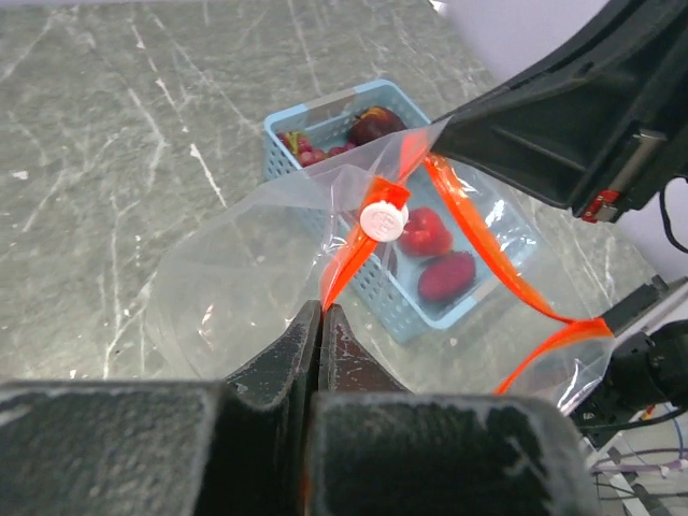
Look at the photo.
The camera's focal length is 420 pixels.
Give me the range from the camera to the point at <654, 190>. 7.1 in
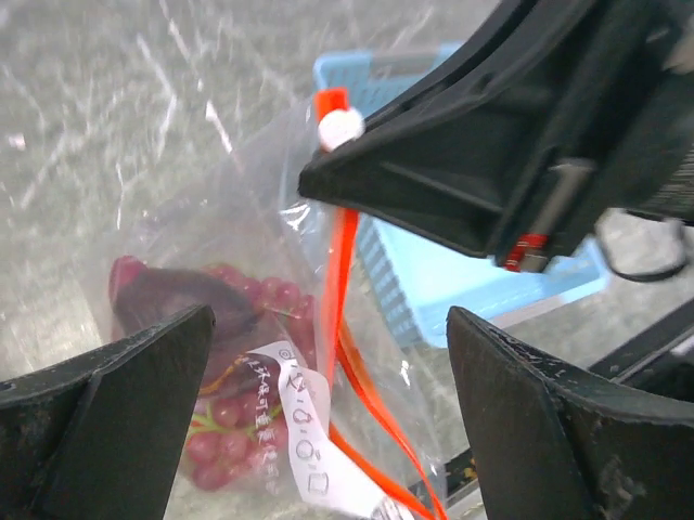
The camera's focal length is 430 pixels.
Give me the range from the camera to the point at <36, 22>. 17.2 in
